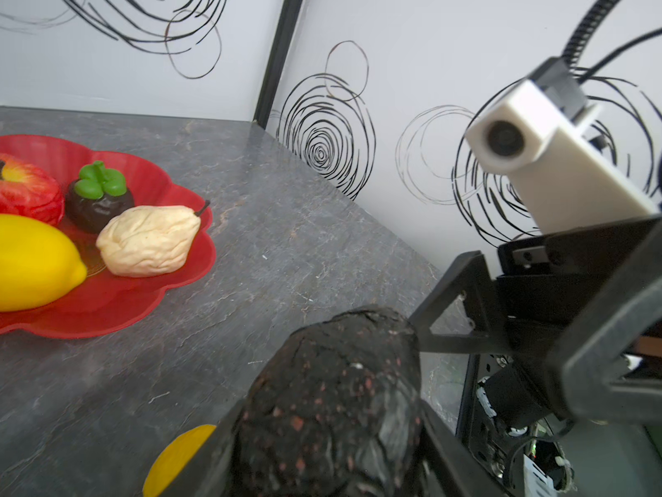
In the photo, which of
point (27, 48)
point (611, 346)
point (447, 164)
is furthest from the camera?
point (447, 164)

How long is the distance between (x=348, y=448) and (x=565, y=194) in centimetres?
15.4

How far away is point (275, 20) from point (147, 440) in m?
0.810

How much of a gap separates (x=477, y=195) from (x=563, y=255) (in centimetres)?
50.1

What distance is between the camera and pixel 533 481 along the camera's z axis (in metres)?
0.318

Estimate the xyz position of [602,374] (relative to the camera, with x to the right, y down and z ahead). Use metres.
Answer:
(0.079, 0.034, 0.080)

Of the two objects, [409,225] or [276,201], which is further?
[409,225]

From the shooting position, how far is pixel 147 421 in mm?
212

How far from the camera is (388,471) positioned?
65 millimetres

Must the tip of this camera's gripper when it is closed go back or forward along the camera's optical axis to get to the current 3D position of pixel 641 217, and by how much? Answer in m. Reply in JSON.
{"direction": "forward", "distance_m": 0.021}

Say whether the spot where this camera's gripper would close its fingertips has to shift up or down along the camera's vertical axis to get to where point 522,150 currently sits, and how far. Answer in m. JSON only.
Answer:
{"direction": "up", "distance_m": 0.098}

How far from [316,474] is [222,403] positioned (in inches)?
8.57

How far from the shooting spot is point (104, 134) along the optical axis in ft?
1.446

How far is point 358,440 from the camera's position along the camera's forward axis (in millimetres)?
66

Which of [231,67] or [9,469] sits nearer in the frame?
[9,469]

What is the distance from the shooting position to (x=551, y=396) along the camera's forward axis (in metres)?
0.081

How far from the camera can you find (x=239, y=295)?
33.3 centimetres

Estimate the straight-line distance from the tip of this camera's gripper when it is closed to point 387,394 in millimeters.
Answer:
30

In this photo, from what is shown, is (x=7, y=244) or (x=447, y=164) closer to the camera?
(x=7, y=244)

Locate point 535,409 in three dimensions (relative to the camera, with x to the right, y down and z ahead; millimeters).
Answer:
(241, 178, 324)

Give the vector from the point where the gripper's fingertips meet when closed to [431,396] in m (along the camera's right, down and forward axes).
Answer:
(0.127, 0.124, 0.255)

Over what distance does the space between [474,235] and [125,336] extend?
0.631 metres

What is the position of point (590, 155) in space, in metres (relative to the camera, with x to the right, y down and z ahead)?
(0.119, -0.040, 0.127)

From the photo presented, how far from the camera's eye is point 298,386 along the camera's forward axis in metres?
0.075

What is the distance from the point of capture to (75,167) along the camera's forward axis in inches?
12.56

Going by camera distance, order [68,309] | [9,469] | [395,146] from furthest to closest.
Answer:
[395,146], [68,309], [9,469]

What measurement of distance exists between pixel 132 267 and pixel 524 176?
0.313 metres
